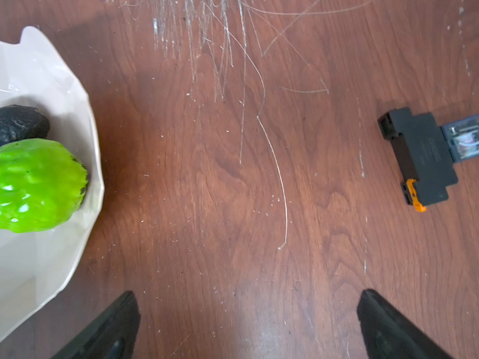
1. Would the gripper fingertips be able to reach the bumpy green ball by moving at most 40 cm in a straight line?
yep
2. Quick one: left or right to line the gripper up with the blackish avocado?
left
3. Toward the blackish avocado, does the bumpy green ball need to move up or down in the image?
up
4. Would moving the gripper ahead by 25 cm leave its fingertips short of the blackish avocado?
nope
